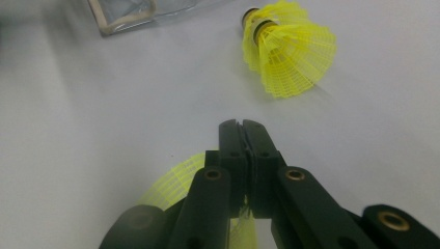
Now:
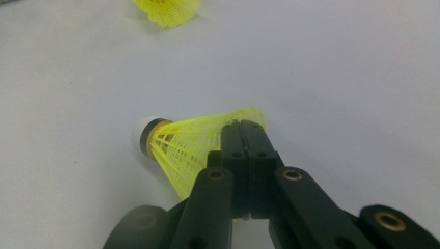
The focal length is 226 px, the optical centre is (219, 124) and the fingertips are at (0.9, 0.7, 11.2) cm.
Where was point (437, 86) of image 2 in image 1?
out of view
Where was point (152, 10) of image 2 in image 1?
[265, 73]
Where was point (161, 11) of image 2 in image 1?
[273, 75]
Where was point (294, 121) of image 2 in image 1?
out of view
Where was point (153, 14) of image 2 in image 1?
[265, 77]
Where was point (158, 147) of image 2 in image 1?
out of view
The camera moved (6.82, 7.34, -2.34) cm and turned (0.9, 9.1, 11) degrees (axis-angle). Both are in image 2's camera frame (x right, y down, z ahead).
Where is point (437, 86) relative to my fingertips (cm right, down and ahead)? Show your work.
In image 1: out of view, so can't triangulate
Estimated depth ≈ 17.9 cm
Right of the camera = (x - centre x) * depth / focal length = (437 - 219) * 17.9 / 226 = 17.3 cm
Down from the camera = (y - centre y) * depth / focal length = (86 - 124) * 17.9 / 226 = -3.0 cm
Offset = (right, down, depth) - fingertips = (17.3, -3.0, 17.9) - (0.9, 0.7, 11.2) = (16.4, -3.7, 6.7) cm
If I closed now, would that point be between the fingertips? no
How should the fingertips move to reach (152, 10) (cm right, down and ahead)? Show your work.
In image 1: (265, 73)
Lens distortion: small
Without the rotation = (265, 73) rotated by (-0.9, -9.1, -11) degrees = (219, 73)
Disparity in x = 219 - 152 = 67 px
Pixels from centre = 219 - 219 = 0 px
Depth = (focal length * move right - pixels from centre * move ahead) / disparity = (226 * 6.82 - 0 * (-2.34)) / 67 = (1541.32 - 0) / 67 = 1541.32 / 67 = 23.0 cm
Right of the camera = (x - centre x) * depth / focal length = (152 - 219) * 23.0 / 226 = -6.8 cm
Down from the camera = (y - centre y) * depth / focal length = (10 - 124) * 23.0 / 226 = -11.6 cm
Offset = (right, down, depth) - fingertips = (-6.8, -11.6, 23.0) - (0.9, 0.7, 11.2) = (-7.7, -12.3, 11.8) cm
If I closed now, would that point be between the fingertips? no
